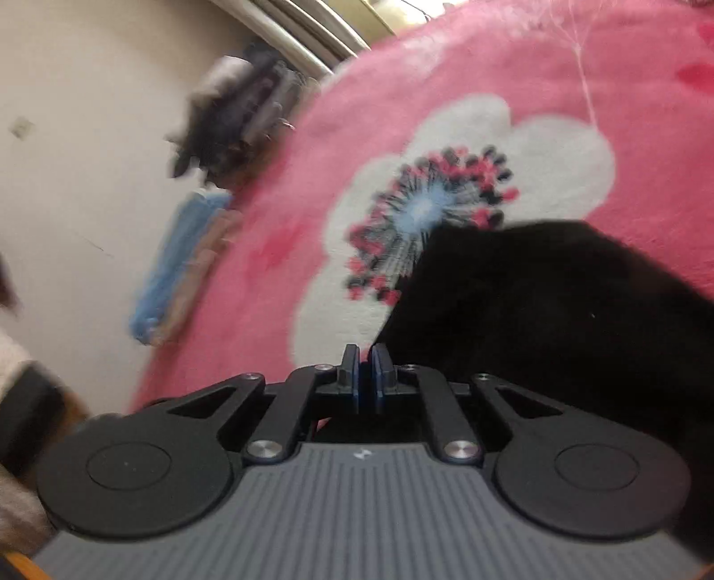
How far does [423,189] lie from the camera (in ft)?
0.80

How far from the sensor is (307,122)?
1.951 feet

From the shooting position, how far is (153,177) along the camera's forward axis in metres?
1.22

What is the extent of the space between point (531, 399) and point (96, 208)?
1.56 m

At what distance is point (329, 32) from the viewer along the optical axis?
139.1 cm

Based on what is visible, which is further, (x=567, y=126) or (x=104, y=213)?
(x=104, y=213)

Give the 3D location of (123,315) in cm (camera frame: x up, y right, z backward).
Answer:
(-15.7, -99.6, -112.5)

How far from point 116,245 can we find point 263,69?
1.02 meters

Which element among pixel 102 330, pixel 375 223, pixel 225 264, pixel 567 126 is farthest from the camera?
pixel 102 330

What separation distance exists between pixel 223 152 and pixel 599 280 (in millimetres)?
657

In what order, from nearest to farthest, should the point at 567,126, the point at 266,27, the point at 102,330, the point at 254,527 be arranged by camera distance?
1. the point at 254,527
2. the point at 567,126
3. the point at 102,330
4. the point at 266,27

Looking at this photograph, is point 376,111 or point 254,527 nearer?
point 254,527

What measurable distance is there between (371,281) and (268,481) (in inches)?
7.27

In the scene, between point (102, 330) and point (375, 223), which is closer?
point (375, 223)

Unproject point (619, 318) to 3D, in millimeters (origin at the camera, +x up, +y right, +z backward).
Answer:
(-15, 94, -95)

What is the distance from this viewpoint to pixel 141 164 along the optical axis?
1176 mm

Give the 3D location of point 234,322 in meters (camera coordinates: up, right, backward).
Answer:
(-0.052, -0.148, -0.361)

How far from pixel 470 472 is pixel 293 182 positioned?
458 mm

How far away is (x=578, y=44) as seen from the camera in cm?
19.9

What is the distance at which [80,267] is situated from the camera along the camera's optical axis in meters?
1.01

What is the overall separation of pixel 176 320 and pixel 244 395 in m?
0.48

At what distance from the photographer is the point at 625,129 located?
141mm

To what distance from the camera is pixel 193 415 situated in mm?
72
